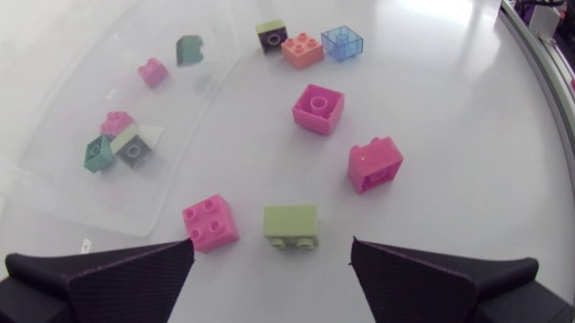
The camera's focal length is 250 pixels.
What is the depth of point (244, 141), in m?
0.21
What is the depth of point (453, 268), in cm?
4.7
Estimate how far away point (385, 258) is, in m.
0.08
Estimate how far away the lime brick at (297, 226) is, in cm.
14.6
